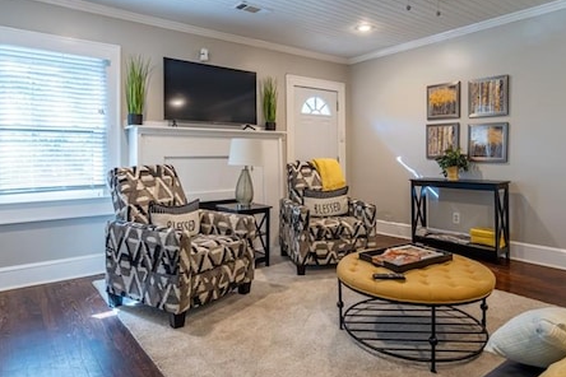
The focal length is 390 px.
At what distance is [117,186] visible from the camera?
120 inches

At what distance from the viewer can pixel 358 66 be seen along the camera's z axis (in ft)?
18.1

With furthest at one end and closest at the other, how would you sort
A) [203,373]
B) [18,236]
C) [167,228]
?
1. [18,236]
2. [167,228]
3. [203,373]

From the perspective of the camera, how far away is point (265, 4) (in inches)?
140

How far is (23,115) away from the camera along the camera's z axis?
10.9ft

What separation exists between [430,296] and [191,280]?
57.7 inches

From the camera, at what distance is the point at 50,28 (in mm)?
3383

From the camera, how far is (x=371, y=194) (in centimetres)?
547

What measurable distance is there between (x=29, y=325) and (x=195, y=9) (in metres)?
2.91

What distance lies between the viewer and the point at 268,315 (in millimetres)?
2730

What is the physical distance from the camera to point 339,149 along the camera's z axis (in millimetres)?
5605

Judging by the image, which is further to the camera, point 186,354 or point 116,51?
point 116,51

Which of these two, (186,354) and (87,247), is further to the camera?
(87,247)

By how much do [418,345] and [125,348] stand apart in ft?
5.49

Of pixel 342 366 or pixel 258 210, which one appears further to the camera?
pixel 258 210

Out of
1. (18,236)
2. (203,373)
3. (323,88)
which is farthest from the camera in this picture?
(323,88)

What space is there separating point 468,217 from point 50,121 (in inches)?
169

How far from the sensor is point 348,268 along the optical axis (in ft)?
7.73

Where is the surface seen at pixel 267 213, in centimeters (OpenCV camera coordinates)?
(-15, 24, 395)

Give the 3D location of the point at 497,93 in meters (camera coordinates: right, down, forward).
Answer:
(2.28, -1.01, 3.99)

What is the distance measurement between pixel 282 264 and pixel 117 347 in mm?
1867

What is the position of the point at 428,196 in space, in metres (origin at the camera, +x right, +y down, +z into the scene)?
(1.79, 0.09, 4.73)

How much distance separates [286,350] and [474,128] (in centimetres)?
330
